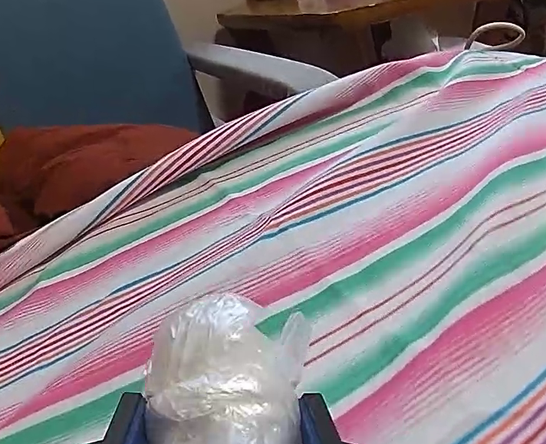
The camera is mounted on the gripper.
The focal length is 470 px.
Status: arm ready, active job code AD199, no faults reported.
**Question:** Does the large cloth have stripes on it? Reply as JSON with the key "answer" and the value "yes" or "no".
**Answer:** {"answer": "yes"}

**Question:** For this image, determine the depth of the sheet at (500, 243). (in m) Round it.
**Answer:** 0.21

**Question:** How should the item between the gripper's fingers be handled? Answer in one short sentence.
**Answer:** Hold it gently so the thin plastic wrapping doesn't tear.

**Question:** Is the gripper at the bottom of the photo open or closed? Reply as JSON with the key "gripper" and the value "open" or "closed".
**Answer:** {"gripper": "open"}

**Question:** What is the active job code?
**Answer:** AD199

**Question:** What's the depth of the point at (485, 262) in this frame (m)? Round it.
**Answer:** 0.21

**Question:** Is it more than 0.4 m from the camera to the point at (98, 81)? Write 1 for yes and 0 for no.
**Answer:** 1

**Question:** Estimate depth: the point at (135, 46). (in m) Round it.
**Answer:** 0.81

